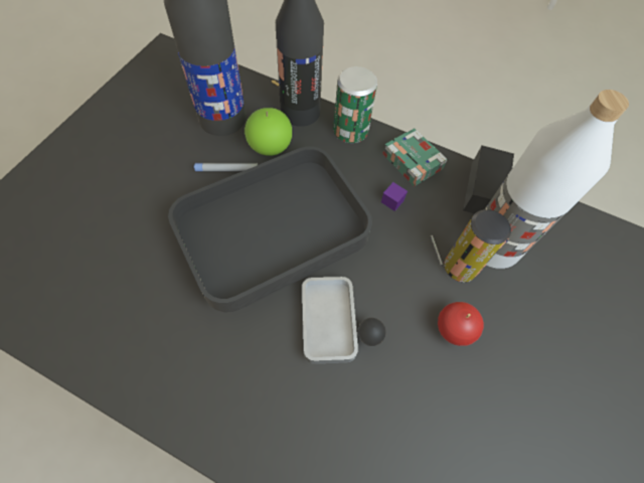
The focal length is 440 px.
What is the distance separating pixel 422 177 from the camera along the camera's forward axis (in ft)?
2.472

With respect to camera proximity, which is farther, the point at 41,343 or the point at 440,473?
the point at 41,343

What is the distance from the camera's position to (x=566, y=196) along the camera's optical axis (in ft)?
1.696

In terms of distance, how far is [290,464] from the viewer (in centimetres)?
55.4

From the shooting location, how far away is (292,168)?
769mm

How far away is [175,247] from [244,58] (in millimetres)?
1315

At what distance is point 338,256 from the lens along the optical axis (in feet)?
2.214

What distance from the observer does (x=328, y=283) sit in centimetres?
66.4

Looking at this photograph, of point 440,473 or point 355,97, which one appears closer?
point 440,473

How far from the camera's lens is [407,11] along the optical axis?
195.3 centimetres

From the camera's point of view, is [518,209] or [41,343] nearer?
[518,209]

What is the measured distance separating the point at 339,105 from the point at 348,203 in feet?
0.546

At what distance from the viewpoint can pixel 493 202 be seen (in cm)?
62.2

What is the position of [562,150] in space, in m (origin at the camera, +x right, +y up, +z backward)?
(0.266, 0.100, -0.482)

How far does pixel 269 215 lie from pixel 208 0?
31.9 centimetres

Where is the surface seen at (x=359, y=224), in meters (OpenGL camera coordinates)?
(0.062, 0.027, -0.720)

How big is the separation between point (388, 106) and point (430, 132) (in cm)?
19.2

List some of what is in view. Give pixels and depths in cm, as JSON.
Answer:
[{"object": "can", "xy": [477, 245], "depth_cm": 58.0}, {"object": "box", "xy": [486, 177], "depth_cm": 71.7}, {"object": "ball", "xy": [371, 331], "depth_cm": 59.9}, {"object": "tray", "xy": [329, 320], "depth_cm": 64.1}]
